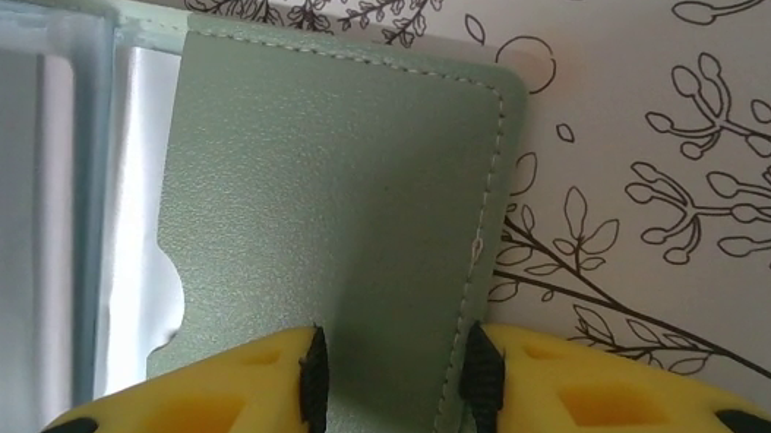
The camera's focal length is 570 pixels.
<question>In end-effector terms, how much left/right and up/down until the tool tip points at the soft grey-green cover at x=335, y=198? Answer in a sentence.</question>
<answer>Move 1.1 cm left and 2.2 cm up to align with the soft grey-green cover.</answer>
<question>What advance is still needed to bring the fingertips level with the soft grey-green cover? Tell me briefly.</question>
<answer>1.2 cm or so.</answer>
